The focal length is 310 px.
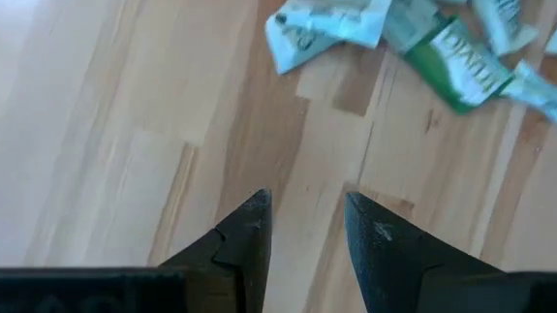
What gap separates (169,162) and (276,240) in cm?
8.2

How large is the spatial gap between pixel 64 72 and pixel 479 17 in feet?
0.849

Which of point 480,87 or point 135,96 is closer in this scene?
point 480,87

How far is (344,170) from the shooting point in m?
0.188

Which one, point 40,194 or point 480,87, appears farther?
point 40,194

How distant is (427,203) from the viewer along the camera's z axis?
18.4 centimetres

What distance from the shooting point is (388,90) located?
18.6cm

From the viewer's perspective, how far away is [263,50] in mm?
193

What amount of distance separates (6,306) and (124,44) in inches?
7.71

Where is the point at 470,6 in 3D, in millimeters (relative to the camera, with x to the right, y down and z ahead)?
(114, -89, 181)

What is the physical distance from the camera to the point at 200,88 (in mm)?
195

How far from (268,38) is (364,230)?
139 millimetres

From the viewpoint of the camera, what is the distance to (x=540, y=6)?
7.08 inches

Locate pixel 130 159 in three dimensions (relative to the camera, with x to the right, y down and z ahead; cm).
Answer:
(-9.3, 0.2, 19.8)

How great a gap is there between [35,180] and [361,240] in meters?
0.211

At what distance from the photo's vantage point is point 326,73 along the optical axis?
0.189 meters

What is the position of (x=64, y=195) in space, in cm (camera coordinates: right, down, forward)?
(-13.6, 2.5, 20.0)

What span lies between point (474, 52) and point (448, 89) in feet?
0.083

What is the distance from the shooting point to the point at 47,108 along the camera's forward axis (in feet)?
0.663

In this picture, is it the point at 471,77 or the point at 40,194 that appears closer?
the point at 471,77

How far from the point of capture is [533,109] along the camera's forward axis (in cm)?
18.0
